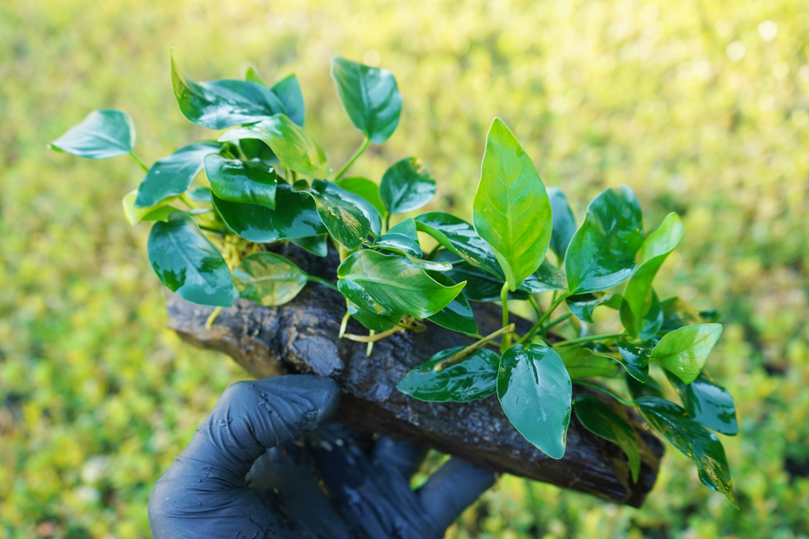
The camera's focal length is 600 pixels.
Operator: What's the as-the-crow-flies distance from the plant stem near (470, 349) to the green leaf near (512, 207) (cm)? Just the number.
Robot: 6.2
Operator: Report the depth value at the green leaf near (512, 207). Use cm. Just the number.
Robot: 20.2
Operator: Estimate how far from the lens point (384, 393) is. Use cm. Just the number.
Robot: 26.1
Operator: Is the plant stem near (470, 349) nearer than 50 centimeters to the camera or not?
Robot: yes
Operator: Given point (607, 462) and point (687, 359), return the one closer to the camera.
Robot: point (687, 359)
